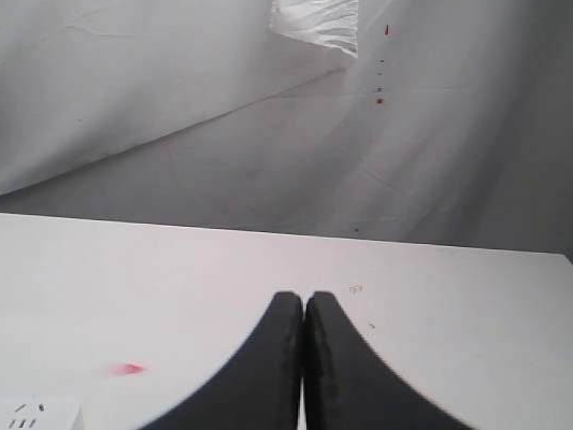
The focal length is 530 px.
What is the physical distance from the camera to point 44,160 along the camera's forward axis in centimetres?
95.1

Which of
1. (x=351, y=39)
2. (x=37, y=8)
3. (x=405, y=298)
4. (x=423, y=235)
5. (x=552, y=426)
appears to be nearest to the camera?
(x=552, y=426)

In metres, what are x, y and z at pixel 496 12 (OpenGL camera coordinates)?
(0.331, 0.320, -0.833)

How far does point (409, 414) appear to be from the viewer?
0.068 meters

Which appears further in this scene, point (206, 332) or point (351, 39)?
point (351, 39)

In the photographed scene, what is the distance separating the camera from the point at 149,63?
0.888m

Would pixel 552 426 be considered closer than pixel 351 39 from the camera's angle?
Yes

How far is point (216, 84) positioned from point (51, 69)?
0.896ft

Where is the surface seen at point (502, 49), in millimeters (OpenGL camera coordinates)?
(350, 268, -856)

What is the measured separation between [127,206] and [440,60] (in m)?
0.618

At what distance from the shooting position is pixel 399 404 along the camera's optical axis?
0.072 m

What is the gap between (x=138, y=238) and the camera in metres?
0.661

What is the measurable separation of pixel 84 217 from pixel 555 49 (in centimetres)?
87.8

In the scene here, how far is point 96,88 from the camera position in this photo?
90.5cm

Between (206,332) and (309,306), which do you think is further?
(206,332)

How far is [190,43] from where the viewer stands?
0.873m

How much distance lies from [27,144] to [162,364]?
2.155 ft

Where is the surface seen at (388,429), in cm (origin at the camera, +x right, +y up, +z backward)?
(1.2, -2.6, -6.4)

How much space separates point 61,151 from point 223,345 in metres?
0.619

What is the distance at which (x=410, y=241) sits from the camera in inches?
39.90

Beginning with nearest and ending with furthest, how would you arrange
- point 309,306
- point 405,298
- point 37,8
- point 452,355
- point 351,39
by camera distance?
point 309,306 < point 452,355 < point 405,298 < point 351,39 < point 37,8

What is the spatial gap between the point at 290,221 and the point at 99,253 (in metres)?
0.450

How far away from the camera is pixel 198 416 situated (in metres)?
0.067
